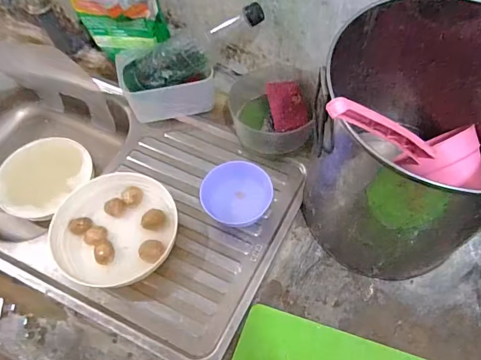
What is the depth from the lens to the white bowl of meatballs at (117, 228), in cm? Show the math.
Edges: (48, 229), (178, 229)
Physical size across the view ≈ 20.3 cm
Size in pixels = 178 − 48 = 130 px
Focal length ≈ 390 px
Distance = focal length × physical size ÷ size in pixels = 390 × 20.3 ÷ 130 = 60.9 cm
